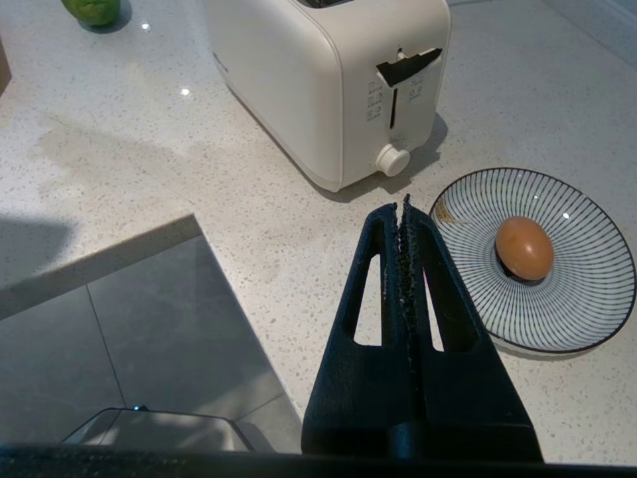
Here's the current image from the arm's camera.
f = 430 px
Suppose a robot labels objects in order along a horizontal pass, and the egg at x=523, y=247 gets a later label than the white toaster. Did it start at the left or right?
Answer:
Left.
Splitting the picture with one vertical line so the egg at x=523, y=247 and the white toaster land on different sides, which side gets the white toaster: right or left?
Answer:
Left.
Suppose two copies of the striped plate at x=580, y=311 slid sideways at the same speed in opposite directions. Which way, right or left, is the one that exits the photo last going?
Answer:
Left.
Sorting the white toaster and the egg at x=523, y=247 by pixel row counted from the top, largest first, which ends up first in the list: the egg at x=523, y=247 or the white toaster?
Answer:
The egg.
